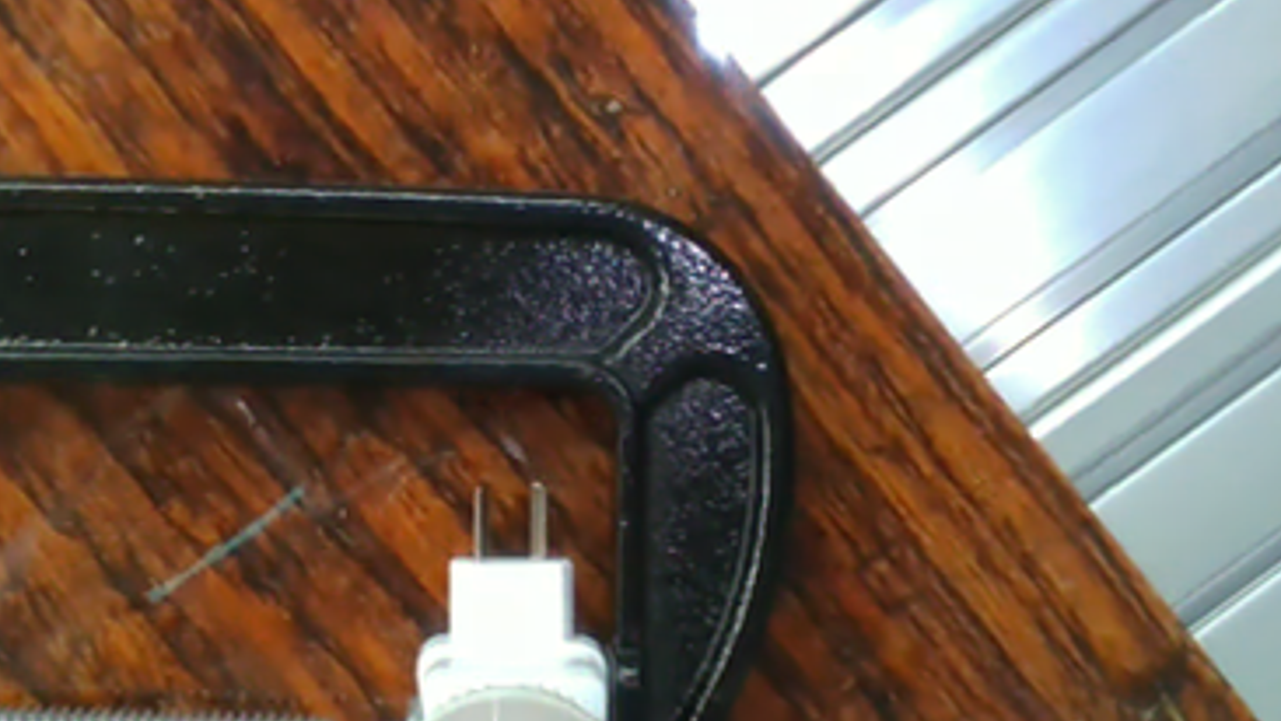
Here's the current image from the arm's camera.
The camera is 14.6in above the table.
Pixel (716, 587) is 0.7in above the table.
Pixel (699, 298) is 0.7in above the table.
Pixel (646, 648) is 0.7in above the table.
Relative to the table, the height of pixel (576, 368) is 0.6in.
